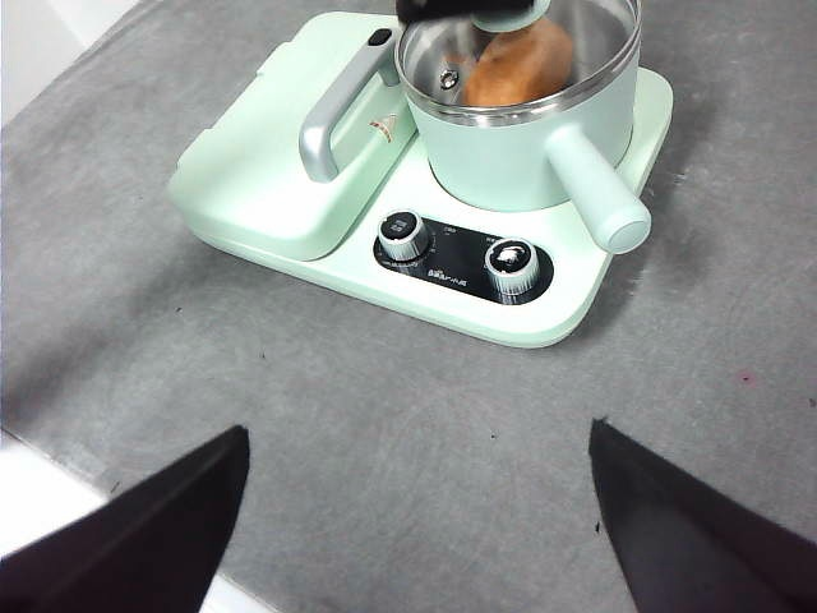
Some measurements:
What's the sideways correction so the jaws line up with the potato located at (517,65)? A rough figure will do. Reply in plain English.
=> Just about 0.06 m to the right.
How far forward must the end effector still travel before its fingertips draw even with the potato located at (517,65)? A rough figure will do. Reply in plain English.
=> About 0.30 m along the axis.
